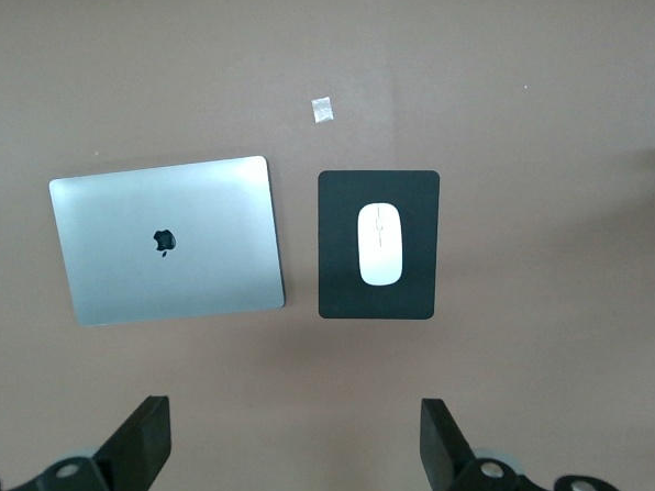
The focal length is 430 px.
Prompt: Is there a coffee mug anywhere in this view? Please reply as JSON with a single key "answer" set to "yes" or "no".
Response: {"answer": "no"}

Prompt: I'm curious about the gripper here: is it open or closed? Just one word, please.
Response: Open

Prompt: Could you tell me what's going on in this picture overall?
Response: The view looks down on a plain brownish surface with a closed silver laptop on the left and a white computer mouse resting on a dark pad to its right. A small pale scrap lies above them. Two black gripper fingers reach in from the bottom edge.

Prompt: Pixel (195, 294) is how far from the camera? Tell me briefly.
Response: Depth: 60 cm.

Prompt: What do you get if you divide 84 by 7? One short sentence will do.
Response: 84 divided by 7 is 12.

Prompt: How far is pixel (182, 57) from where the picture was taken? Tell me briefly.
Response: Maybe 56 cm.

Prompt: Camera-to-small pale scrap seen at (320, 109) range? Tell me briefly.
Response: Looks like 56 cm.

